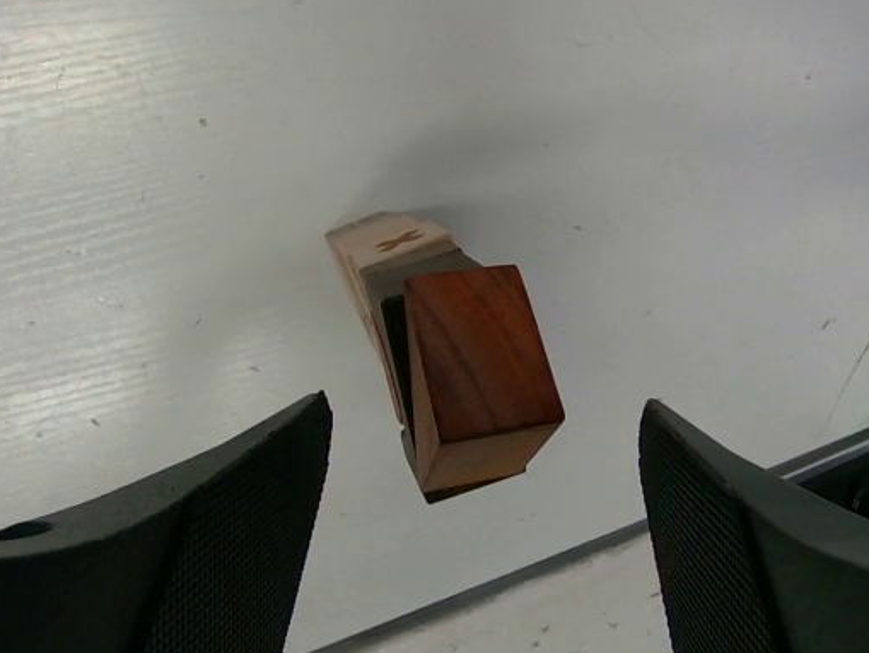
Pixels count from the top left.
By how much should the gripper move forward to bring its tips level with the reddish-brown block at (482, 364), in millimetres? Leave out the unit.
10
